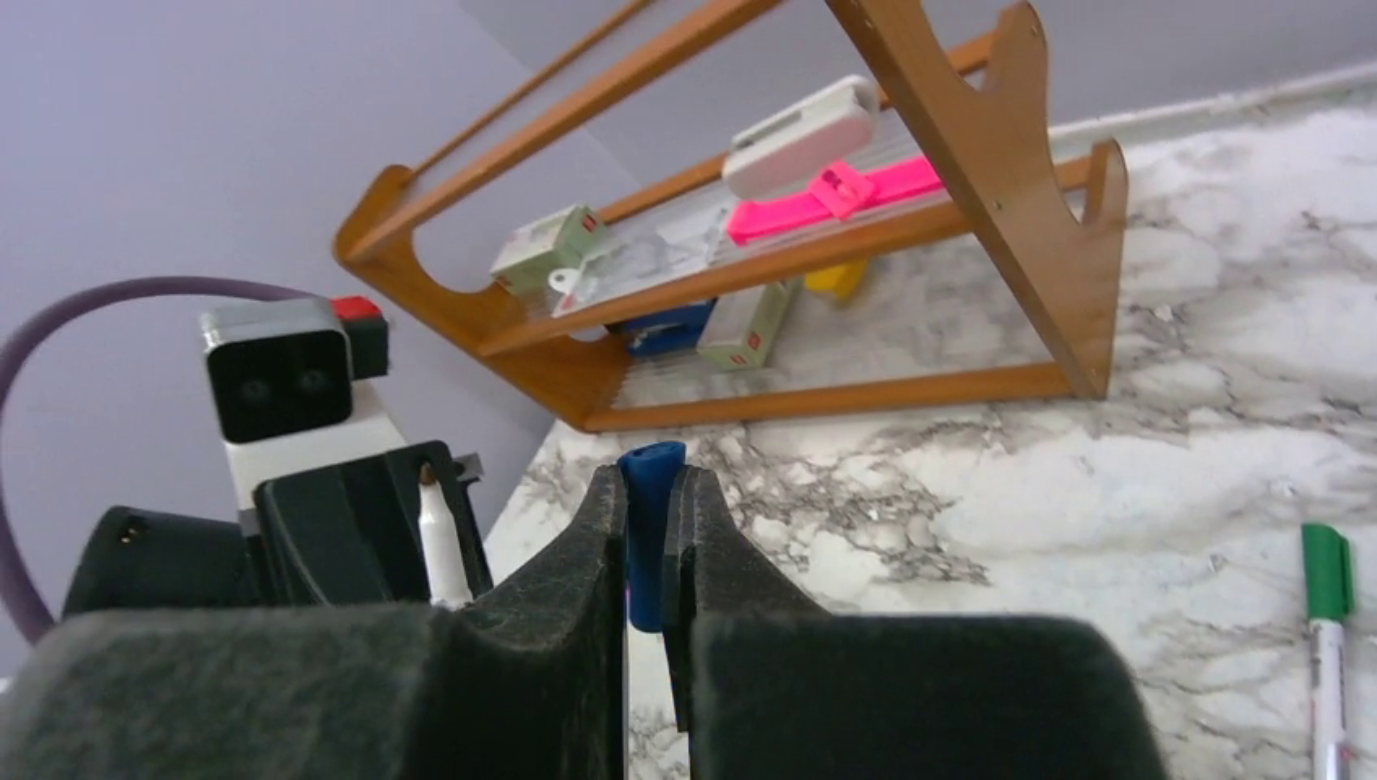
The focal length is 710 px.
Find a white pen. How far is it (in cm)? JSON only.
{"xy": [442, 551], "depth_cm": 21.2}
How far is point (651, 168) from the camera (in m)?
0.870
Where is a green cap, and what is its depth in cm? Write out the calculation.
Pixel: (1322, 540)
Endpoints: (1324, 525), (1331, 619)
Span in pixels = √((1331 - 1324)² + (619 - 525)²) = 94 px
True span ≈ 3.8 cm
Depth = focal length × true span / span in pixels = 710 × 3.8 / 94 = 28.7 cm
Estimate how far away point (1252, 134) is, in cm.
42.8
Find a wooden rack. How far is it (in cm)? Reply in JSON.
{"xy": [978, 125], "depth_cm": 30.2}
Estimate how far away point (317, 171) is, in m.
0.690
